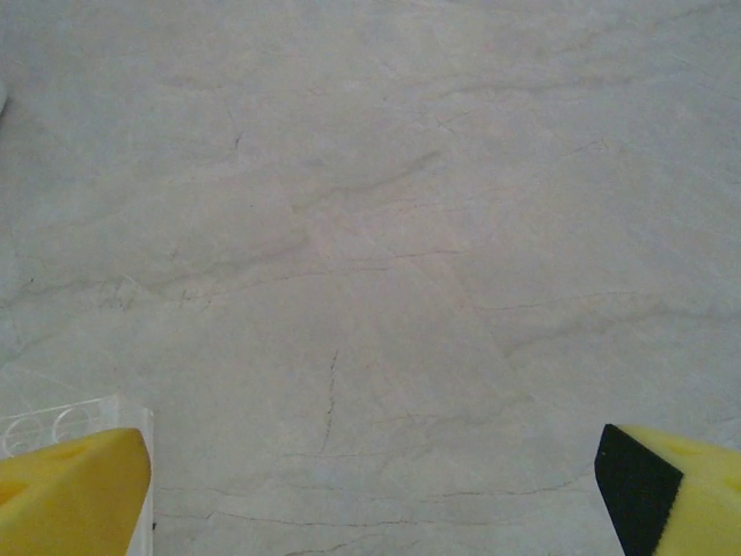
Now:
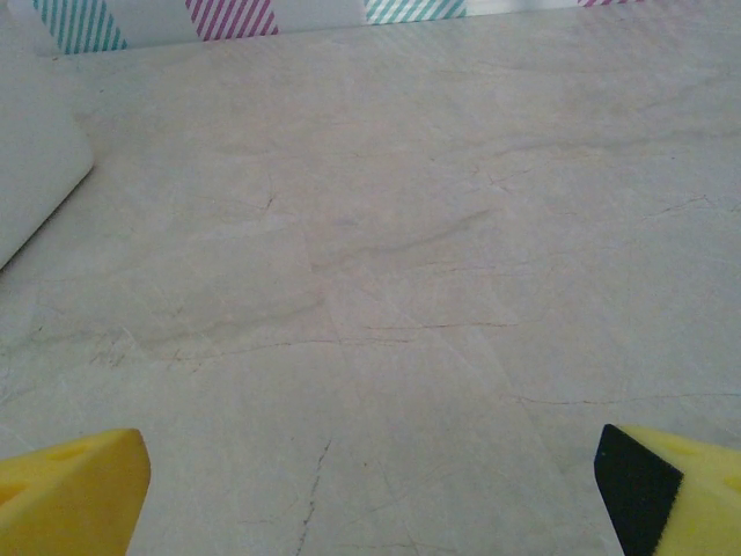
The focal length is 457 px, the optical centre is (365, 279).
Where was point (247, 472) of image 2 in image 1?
[274, 382]
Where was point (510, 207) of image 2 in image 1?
[455, 148]
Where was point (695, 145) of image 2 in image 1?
[596, 91]
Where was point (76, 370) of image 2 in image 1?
[88, 315]
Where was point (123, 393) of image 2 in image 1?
[143, 332]
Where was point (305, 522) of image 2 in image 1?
[329, 412]
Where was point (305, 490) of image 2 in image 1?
[324, 390]
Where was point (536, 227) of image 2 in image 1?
[478, 166]
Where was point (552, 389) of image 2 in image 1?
[497, 299]
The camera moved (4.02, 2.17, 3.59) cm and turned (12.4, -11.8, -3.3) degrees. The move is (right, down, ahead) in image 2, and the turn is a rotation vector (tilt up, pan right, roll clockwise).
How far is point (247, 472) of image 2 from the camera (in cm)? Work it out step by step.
Same point in image 1: (274, 382)
Lens distortion: small
With the camera's turn undone = (274, 382) rotated by (-12.4, 11.8, 3.3) degrees = (357, 487)
Parallax in x = 357 - 247 = 110 px
Pixels from centre = 357 - 365 = -8 px
Depth = (focal length * move right - pixels from centre * move ahead) / parallax = (457 * 4.02 - (-8) * 3.59) / 110 = (1837.14 - (-28.72)) / 110 = 1865.86 / 110 = 17.0 cm
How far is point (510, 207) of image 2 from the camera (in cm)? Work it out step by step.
Same point in image 1: (455, 148)
Lens distortion: small
With the camera's turn undone = (455, 148) rotated by (-12.4, 11.8, 3.3) degrees = (558, 254)
Parallax in x = 558 - 510 = 48 px
Pixels from centre = 558 - 365 = 193 px
Depth = (focal length * move right - pixels from centre * move ahead) / parallax = (457 * 4.02 - 193 * 3.59) / 48 = (1837.14 - 692.87) / 48 = 1144.27 / 48 = 23.8 cm
